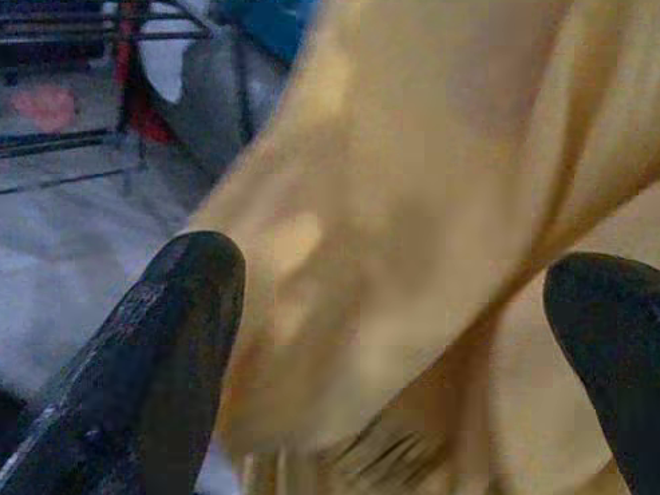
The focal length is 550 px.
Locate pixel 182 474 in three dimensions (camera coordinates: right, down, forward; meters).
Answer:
(-0.020, 0.031, 0.075)

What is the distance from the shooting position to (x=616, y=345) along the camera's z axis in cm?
8.2

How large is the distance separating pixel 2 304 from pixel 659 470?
100.1cm

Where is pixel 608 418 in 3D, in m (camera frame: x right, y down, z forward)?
(0.045, 0.027, 0.085)

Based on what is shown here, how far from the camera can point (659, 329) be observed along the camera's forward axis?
0.07 metres

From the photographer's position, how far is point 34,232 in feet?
3.21

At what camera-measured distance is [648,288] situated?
0.08 metres

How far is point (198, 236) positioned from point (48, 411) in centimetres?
4.3

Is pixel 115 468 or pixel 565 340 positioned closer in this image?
pixel 115 468

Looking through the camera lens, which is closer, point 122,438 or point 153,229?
point 122,438

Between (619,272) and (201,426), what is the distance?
0.227 ft

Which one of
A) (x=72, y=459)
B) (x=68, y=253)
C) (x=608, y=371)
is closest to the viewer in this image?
(x=72, y=459)

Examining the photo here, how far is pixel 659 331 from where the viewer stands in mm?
71

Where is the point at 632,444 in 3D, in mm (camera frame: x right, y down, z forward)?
(45, 29, 78)

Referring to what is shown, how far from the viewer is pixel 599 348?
0.286 ft

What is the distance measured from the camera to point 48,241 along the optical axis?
0.97 m

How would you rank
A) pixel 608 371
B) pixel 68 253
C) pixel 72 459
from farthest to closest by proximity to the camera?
pixel 68 253 > pixel 608 371 > pixel 72 459

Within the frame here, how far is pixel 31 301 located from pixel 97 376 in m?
0.96

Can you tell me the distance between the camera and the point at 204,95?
0.91m

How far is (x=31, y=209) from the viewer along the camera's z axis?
3.316ft
